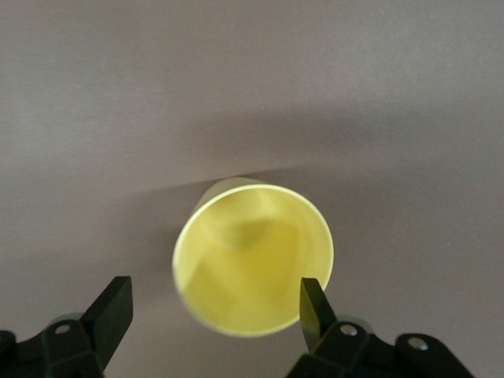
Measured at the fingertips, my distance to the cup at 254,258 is 63 millimetres.
